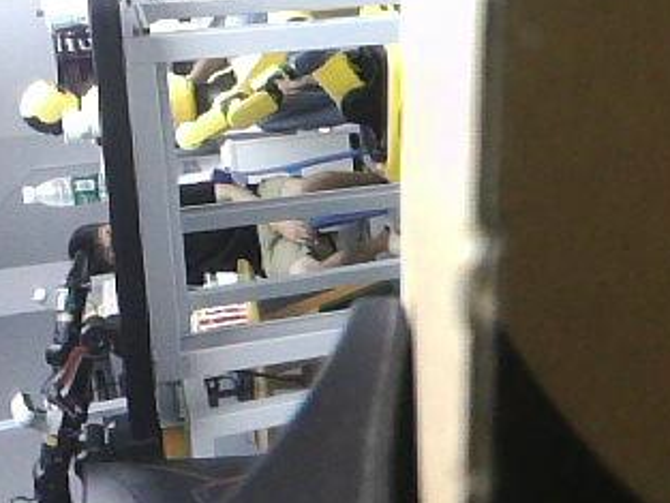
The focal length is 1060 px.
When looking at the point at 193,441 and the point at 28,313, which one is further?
the point at 28,313

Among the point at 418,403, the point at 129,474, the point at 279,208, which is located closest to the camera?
the point at 418,403

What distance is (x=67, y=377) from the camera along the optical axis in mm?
1946

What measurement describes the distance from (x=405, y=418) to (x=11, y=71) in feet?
18.244

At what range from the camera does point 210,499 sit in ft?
5.119

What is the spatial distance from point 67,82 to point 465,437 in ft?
11.032

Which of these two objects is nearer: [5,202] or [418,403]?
[418,403]

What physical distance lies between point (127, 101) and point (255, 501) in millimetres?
1670

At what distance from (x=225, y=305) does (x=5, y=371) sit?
9.672 ft

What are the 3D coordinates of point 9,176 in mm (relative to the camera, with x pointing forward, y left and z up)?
(5531, 1641, 392)

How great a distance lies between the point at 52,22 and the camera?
2.593m

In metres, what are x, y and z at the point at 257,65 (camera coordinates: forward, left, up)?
(3.318, 0.245, 0.585)

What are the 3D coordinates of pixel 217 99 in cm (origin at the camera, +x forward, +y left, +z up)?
(340.5, 37.9, 48.8)

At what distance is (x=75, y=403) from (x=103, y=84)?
1.880 feet

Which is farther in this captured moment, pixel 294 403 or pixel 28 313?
pixel 28 313

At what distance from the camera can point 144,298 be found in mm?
1809

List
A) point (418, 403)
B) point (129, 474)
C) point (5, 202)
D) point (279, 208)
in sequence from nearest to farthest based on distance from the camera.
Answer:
point (418, 403) < point (129, 474) < point (279, 208) < point (5, 202)

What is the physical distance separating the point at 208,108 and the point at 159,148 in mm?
1660

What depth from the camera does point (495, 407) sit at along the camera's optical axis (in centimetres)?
9.1

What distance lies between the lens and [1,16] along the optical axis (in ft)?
17.165

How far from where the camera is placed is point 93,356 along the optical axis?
2059 millimetres

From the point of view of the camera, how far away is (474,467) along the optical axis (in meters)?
0.083

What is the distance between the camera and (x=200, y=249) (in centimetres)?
358.1
